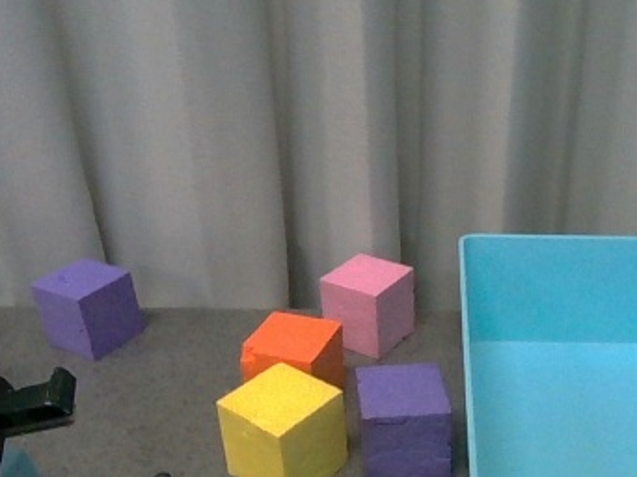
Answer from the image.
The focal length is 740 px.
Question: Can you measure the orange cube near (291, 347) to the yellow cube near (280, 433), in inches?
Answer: About 3.9 inches.

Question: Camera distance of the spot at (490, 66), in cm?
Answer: About 64.4 centimeters.

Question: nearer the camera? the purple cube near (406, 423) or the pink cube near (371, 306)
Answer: The purple cube.

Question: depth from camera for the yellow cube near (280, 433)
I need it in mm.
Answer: About 452 millimeters.

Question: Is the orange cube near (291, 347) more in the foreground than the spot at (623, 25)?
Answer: Yes.

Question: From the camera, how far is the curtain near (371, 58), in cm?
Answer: About 62.9 centimeters.

